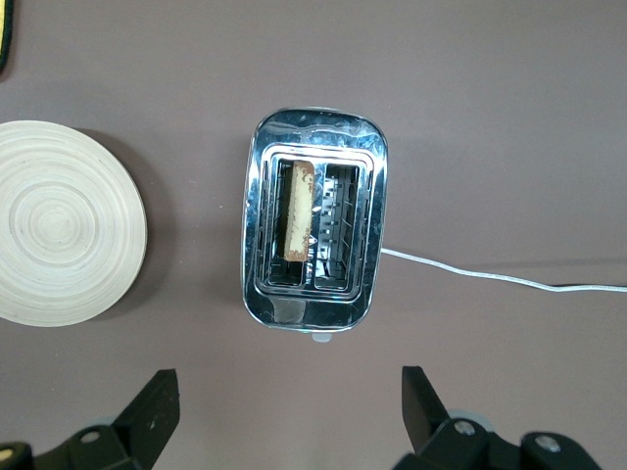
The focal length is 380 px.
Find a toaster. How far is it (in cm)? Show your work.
Location: (315, 230)
Edges: (307, 331), (320, 109)
Apparent size = √((320 − 307)² + (331 − 109)²) = 222 px
True size ≈ 24.6 cm
Distance = focal length × true size / apparent size = 380 × 24.6 / 222 = 42.1 cm
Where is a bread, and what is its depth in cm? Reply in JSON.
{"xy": [298, 211], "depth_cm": 40.1}
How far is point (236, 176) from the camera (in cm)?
58.4
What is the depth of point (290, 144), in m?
0.401
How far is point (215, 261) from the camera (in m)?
0.602
